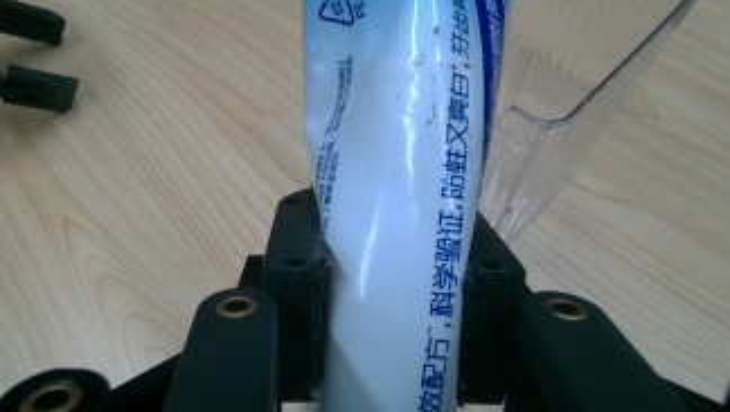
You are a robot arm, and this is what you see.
* **pixel (463, 289) camera range:** 0.08 meters.
* **more distant of pixel (43, 156) / pixel (303, 215):** Pixel (43, 156).
* **estimated depth of pixel (208, 251):** 0.25 meters.
* **front-most of pixel (125, 79), pixel (715, 338):** Pixel (715, 338).
* **direct distance pixel (463, 289)–pixel (43, 156):** 0.30 meters.
* **pixel (467, 334) camera depth:** 0.08 meters.
